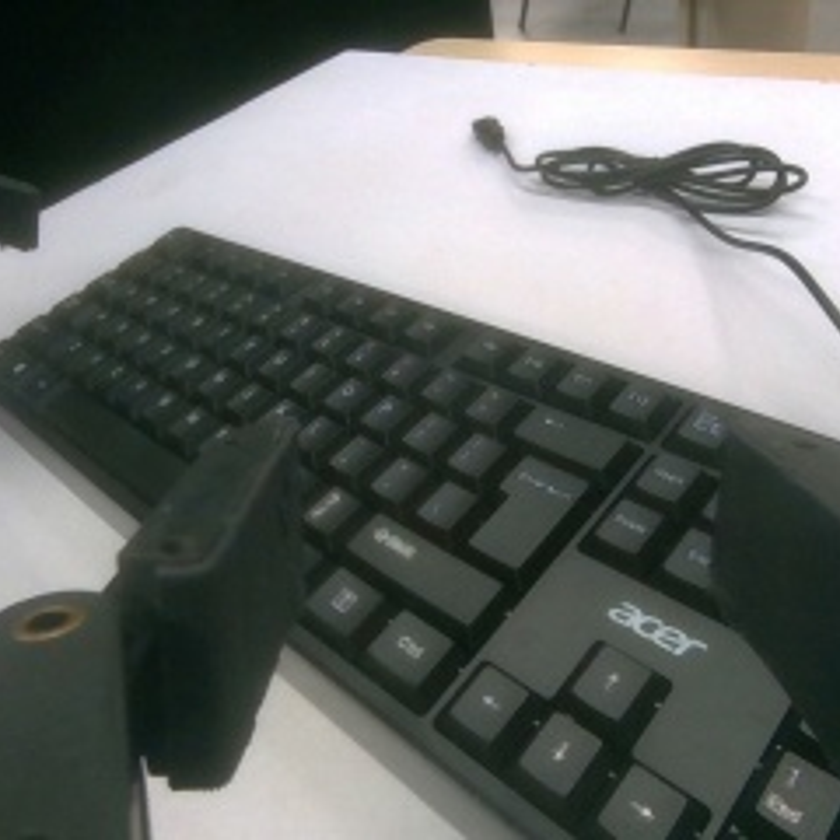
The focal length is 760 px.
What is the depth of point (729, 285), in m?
0.293
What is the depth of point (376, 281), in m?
0.351
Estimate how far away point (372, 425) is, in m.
0.242
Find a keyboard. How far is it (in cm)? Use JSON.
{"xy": [516, 624], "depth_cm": 18.3}
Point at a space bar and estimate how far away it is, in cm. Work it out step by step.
Position in the image: (127, 463)
Edge pixels: (84, 471), (124, 421)
Span in pixels = √((124 − 84)² + (471 − 421)²) = 64 px
Physical span ≈ 2.2 cm
Depth = focal length × physical span / span in pixels = 760 × 2.2 / 64 = 26.1 cm
